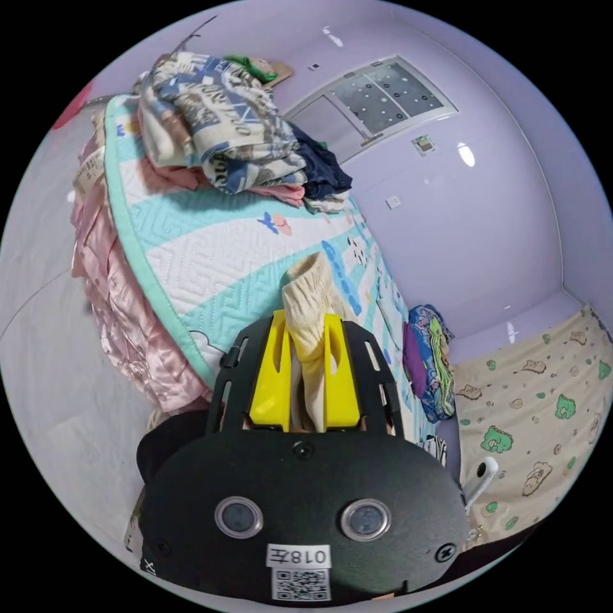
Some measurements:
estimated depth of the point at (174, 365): 17.7 centimetres
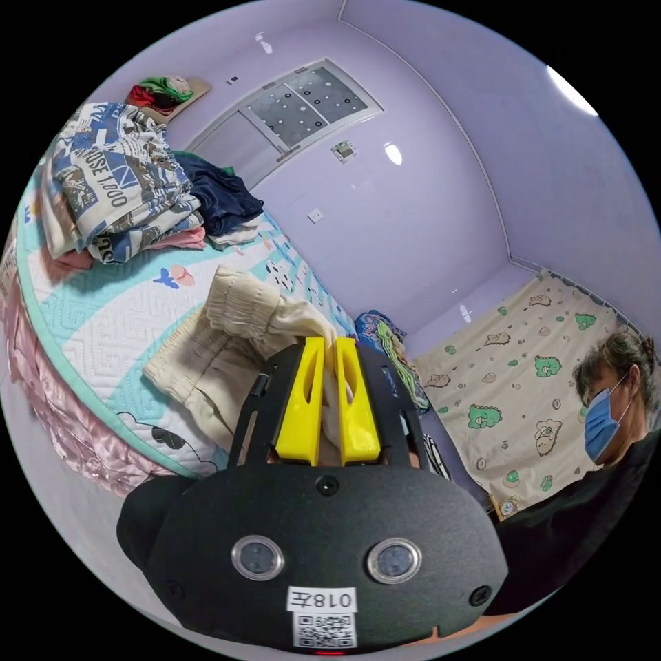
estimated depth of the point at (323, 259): 163.3 centimetres
